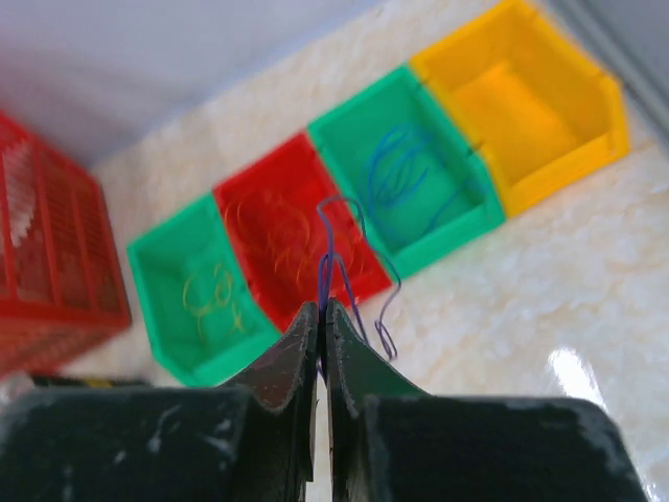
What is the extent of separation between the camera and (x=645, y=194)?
0.374 metres

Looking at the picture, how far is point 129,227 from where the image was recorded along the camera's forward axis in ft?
1.896

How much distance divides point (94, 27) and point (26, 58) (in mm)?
91

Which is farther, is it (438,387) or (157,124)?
(157,124)

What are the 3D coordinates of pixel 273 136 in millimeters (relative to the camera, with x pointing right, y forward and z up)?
(-80, 538, 155)

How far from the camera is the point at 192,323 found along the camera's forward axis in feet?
1.561

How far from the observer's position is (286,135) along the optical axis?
532 millimetres

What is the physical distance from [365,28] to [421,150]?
209 mm

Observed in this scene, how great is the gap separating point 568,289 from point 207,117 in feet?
1.667

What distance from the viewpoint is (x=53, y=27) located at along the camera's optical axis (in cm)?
46.5

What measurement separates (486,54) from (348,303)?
0.301 metres

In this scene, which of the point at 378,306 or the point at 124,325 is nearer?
the point at 378,306

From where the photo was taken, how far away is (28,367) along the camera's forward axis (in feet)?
1.584

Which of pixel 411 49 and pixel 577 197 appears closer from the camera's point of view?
pixel 577 197

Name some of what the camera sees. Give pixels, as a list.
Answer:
- thin purple cable [330,255]

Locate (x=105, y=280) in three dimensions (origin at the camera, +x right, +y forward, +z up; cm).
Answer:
(-28.9, 51.2, -3.3)

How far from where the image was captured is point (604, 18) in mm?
462

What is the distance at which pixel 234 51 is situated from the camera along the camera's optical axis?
560 mm
